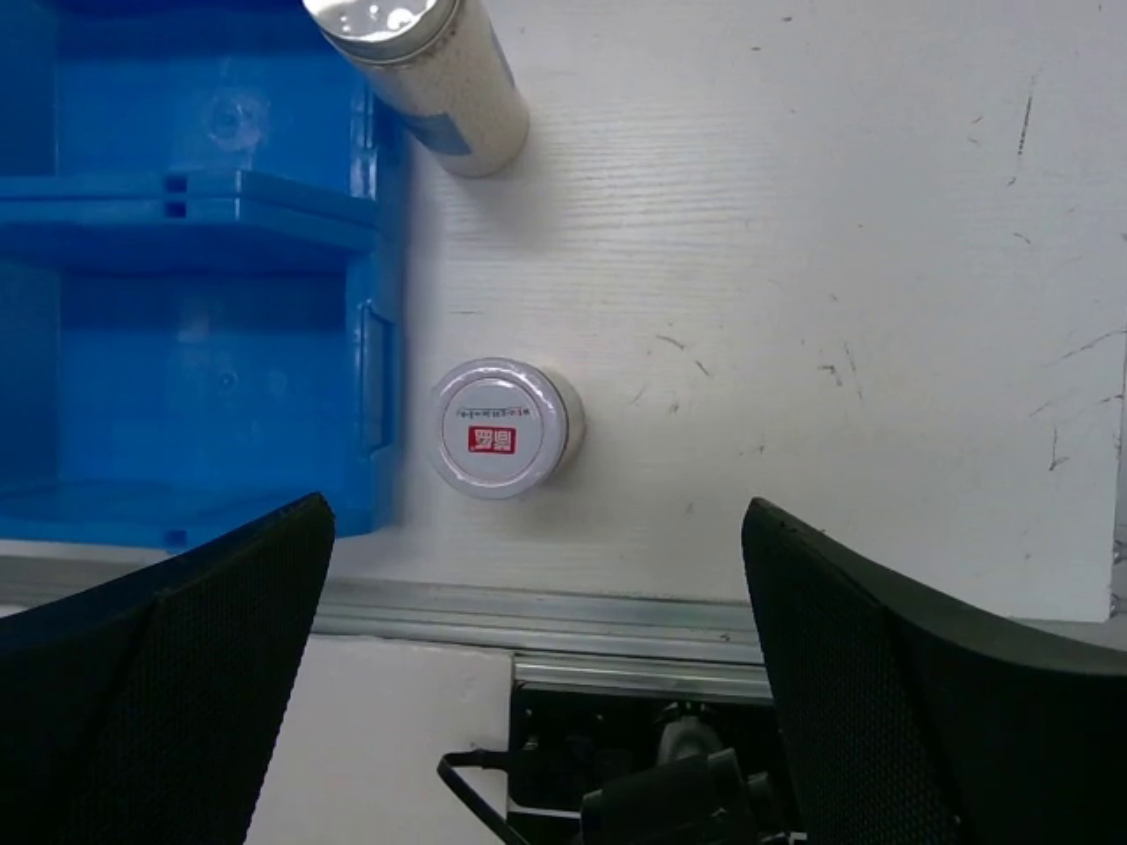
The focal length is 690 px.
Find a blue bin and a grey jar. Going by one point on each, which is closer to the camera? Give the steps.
Blue bin: pixel (178, 264), depth ≈ 37.8 cm
Grey jar: pixel (506, 428), depth ≈ 29.1 cm
Depths: 29.1 < 37.8
Answer: grey jar
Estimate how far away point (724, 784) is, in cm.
25.9
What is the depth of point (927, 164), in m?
0.356
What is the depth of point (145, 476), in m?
0.416
